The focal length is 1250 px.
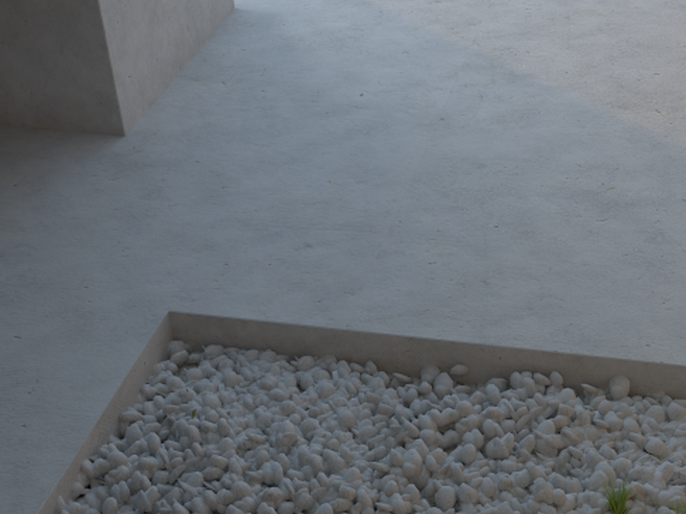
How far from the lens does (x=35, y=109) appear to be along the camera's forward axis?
144 inches

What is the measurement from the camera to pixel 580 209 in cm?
313

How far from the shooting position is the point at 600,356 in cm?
263

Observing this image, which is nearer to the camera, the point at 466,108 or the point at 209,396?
the point at 209,396

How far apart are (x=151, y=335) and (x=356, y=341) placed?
0.46 metres

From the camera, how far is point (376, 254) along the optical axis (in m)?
3.02

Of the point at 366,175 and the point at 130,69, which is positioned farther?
the point at 130,69

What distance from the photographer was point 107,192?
3365 millimetres

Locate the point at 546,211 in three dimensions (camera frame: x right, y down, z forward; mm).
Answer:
(516, -116, 3134)

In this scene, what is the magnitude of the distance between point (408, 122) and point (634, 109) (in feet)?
2.13

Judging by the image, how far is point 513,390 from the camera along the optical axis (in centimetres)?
267

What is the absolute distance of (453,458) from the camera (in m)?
2.54

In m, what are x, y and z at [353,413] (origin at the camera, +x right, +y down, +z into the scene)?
(0.02, 0.33, 2.66)

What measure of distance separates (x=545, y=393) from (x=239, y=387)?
0.67m

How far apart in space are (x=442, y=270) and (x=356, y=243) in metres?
0.25

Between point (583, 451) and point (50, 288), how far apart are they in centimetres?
132

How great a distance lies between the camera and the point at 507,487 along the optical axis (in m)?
2.43

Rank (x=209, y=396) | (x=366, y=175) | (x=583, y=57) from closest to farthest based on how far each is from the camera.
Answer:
(x=209, y=396), (x=366, y=175), (x=583, y=57)

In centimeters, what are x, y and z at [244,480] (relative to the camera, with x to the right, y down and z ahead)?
(-20, 45, 250)

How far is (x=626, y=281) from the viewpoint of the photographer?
2.85m

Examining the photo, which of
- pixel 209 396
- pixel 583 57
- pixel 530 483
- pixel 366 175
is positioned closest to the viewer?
pixel 530 483

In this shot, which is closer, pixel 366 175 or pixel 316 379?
pixel 316 379

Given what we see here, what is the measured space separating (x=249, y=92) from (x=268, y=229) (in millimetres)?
791
